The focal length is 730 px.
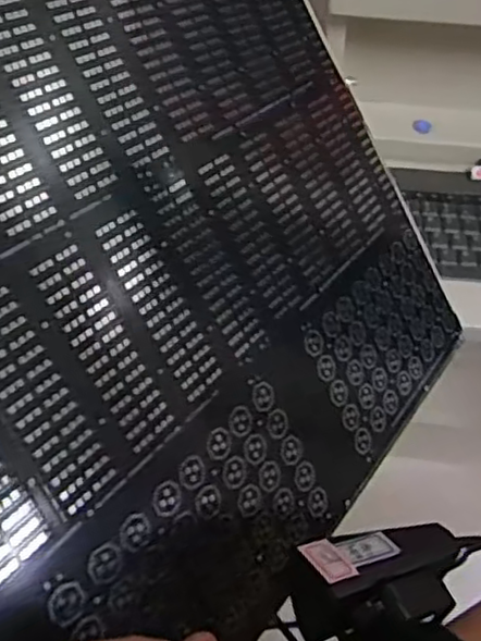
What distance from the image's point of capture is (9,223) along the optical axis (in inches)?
11.28

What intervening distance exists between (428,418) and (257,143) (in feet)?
3.858

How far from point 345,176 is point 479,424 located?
1094 millimetres

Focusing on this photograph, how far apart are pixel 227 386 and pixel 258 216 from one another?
88 mm

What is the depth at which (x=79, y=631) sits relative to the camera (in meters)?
0.296

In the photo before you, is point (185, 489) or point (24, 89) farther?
point (185, 489)

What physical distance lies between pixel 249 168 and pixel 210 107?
3.8 centimetres

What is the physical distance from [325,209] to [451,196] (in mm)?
352

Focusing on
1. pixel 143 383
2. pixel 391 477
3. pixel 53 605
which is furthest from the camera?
pixel 391 477

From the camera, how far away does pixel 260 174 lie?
380 mm

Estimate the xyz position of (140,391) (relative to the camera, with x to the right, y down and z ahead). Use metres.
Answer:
(-0.041, 0.028, 0.319)

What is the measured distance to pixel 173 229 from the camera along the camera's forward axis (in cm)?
33.9

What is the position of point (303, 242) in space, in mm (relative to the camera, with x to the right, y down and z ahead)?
(34, -43, 397)

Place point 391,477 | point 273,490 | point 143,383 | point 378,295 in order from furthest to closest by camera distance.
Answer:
point 391,477, point 378,295, point 273,490, point 143,383

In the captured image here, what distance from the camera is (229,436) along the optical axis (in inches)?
13.77

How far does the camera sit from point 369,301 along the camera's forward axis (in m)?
0.431

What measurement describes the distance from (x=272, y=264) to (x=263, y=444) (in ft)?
0.289

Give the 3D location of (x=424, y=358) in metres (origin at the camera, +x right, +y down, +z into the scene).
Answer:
(0.117, 0.024, 0.460)

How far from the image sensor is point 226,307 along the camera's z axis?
354 mm

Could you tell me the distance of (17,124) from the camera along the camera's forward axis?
292mm

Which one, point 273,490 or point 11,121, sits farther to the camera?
point 273,490

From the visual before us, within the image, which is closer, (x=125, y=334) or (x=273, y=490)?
(x=125, y=334)

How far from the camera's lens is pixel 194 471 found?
1.092 feet
